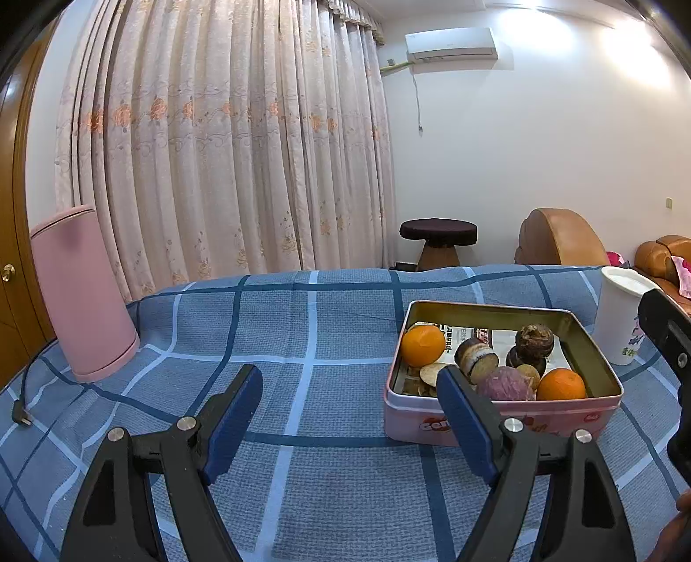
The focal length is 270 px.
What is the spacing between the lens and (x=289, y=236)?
1389mm

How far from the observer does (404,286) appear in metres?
0.34

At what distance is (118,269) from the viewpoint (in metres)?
0.70

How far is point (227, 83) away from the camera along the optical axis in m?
0.92

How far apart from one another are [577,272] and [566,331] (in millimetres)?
151

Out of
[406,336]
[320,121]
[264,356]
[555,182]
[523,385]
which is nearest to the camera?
[523,385]

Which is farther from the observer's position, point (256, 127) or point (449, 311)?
point (256, 127)

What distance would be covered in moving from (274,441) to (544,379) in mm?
230

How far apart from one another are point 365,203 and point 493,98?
1.55m

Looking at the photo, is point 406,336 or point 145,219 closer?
point 406,336

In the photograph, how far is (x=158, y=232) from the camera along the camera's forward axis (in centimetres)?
85.2

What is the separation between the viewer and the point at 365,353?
11.42 inches

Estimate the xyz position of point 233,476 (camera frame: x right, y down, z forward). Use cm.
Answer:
(-8.3, 14.1, 14.7)

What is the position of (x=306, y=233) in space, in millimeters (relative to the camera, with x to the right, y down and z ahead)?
(-221, -273, 1533)

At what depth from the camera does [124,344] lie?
284 mm

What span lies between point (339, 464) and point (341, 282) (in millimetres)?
224

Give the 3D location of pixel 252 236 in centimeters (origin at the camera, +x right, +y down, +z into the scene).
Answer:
(-45.9, -22.4, 127.1)

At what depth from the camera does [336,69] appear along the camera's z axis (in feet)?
5.13

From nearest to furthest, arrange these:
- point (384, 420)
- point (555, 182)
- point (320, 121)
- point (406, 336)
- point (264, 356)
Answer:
point (384, 420) → point (406, 336) → point (264, 356) → point (320, 121) → point (555, 182)

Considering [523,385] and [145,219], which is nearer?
[523,385]

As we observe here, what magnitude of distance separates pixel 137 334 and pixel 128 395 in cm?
15.3

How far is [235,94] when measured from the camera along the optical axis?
1.01 metres

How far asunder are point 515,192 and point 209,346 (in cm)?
249.1
